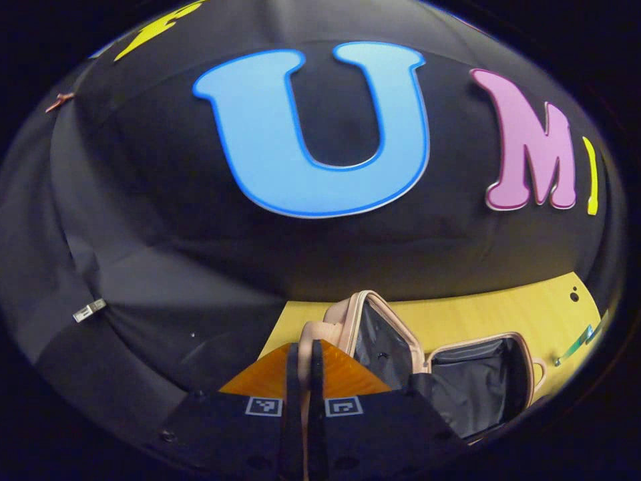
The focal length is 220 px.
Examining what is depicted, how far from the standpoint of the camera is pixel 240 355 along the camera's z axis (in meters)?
0.597

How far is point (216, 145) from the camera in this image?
0.273 metres

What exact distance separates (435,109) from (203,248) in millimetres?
532

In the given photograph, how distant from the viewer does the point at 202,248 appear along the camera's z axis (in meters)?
0.438

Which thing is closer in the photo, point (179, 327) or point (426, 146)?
point (426, 146)

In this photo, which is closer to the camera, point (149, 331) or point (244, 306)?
point (149, 331)

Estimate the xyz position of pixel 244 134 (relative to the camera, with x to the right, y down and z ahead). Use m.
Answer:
(-0.107, -0.172, 0.260)

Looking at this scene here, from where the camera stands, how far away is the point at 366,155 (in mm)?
267

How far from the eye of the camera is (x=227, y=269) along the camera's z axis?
492mm

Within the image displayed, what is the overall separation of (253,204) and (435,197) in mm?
289

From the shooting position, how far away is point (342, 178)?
0.290 metres

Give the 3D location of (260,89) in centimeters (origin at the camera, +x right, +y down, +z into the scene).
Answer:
(-7.8, -23.5, 21.8)

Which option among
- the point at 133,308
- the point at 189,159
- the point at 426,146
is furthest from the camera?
the point at 133,308

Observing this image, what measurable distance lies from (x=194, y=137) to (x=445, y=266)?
21.33 inches

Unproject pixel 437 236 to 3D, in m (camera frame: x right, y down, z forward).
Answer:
(0.207, -0.008, 0.342)

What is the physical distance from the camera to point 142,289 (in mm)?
388

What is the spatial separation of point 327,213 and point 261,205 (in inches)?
4.06

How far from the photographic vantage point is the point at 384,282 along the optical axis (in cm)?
46.7

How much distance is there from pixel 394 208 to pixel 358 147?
0.117 metres

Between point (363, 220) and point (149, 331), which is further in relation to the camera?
point (149, 331)

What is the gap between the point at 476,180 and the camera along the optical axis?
26.5cm

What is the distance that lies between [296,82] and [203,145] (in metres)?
0.178

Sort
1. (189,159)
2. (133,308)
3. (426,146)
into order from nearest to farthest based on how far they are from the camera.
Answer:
(426,146) < (189,159) < (133,308)
